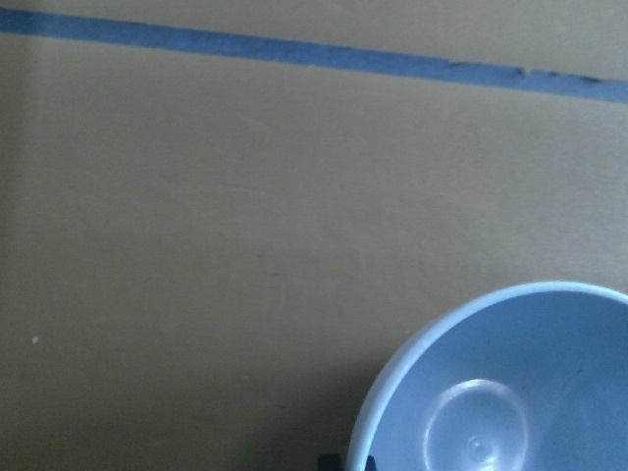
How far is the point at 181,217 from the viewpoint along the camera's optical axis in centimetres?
18.6

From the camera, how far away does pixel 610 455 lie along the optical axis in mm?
171

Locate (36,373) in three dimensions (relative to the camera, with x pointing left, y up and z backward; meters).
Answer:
(0.110, -0.054, -0.180)

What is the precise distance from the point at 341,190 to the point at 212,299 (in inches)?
2.74

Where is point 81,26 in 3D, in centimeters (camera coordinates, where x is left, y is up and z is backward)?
(9.5, 8.7, -18.7)

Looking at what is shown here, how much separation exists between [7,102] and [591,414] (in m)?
0.26

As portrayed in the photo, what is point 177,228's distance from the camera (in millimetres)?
186

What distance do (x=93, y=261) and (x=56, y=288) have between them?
1.8cm

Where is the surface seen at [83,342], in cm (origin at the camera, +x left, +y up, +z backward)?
(9.2, -4.2, -18.2)

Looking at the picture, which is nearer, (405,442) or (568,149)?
(405,442)

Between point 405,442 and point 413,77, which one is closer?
point 405,442

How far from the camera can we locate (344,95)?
0.631 ft

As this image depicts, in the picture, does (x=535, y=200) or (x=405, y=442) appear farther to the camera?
(x=535, y=200)

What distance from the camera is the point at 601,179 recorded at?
198 millimetres

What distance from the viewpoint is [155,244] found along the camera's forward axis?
7.29 inches

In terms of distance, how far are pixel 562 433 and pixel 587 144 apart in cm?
12.1

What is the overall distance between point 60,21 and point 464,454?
0.24m

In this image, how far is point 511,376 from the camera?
0.580 ft

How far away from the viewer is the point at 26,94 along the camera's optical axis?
0.18 m

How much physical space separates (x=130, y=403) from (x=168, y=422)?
0.02 metres

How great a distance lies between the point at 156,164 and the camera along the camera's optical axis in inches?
7.34
